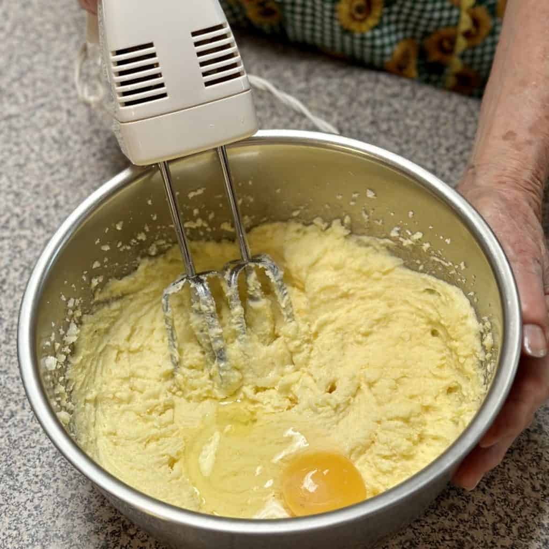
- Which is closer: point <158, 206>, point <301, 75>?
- point <158, 206>
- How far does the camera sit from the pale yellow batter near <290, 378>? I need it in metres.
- 0.589 meters
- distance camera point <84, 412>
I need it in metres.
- 0.558 meters
